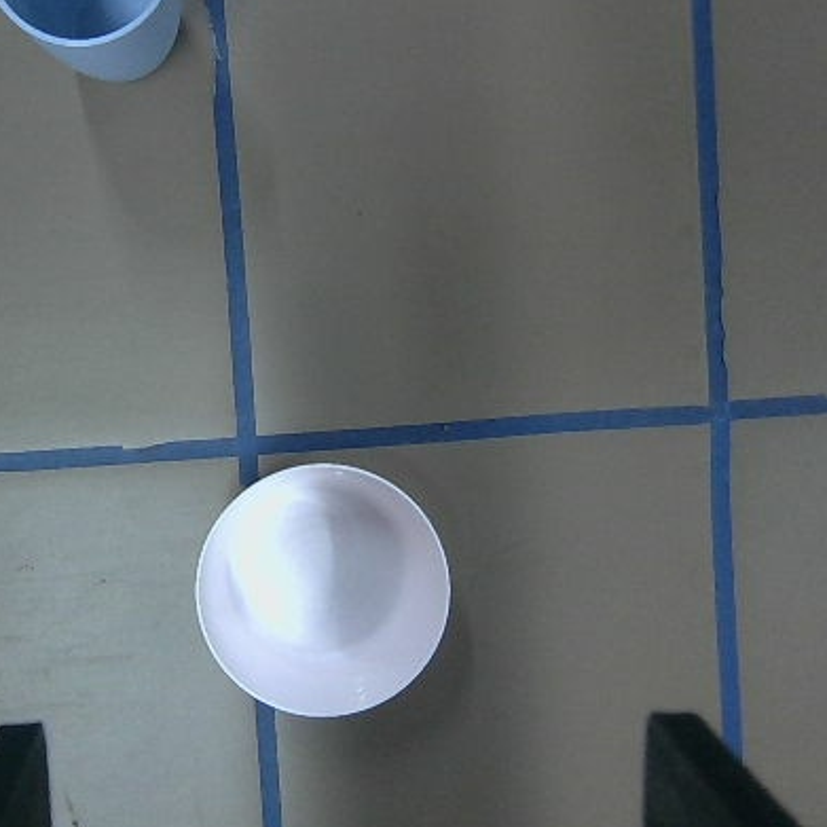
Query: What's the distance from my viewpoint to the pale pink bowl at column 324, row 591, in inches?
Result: approx. 19.5 inches
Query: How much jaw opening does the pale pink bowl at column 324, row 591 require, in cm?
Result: approx. 12.0 centimeters
